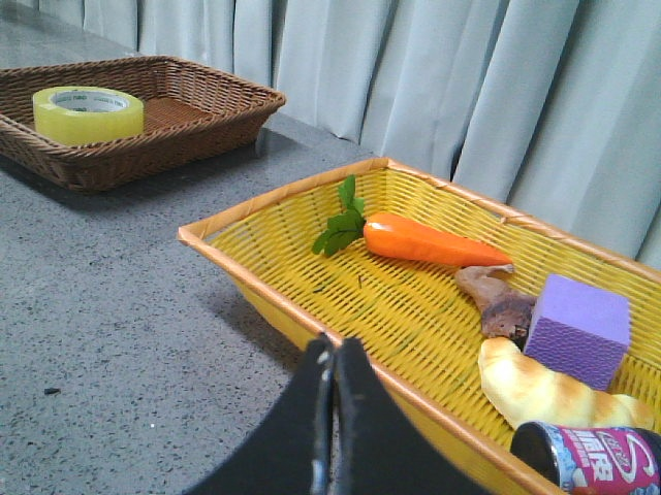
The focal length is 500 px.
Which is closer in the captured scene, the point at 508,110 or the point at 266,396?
the point at 266,396

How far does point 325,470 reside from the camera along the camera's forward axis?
0.221ft

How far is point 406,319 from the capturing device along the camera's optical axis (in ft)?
1.372

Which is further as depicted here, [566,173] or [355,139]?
[355,139]

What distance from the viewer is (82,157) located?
44.8 cm

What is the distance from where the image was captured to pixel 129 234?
46.4 cm

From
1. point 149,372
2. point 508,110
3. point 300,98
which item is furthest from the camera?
point 300,98

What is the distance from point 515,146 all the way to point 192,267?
42.5 cm

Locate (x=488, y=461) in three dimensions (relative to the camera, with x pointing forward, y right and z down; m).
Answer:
(0.240, 0.072, 0.106)

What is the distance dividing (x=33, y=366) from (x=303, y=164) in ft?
1.389

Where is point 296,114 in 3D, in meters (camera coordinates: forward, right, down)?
(0.833, -0.062, -0.201)

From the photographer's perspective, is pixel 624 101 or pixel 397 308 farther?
pixel 624 101

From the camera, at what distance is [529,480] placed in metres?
0.227

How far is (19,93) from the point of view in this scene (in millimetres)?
599

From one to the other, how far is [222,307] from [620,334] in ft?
0.946

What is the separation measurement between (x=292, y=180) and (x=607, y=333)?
1.280 feet

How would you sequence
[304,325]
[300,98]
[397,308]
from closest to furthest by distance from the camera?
[304,325] < [397,308] < [300,98]

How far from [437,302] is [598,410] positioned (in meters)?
0.160

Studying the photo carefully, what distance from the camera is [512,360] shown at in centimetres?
34.5

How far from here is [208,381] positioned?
1.102 feet

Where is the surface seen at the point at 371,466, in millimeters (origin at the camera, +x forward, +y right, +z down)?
(67, 5, 30)

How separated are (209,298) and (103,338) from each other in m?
0.083

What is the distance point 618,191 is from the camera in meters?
0.581
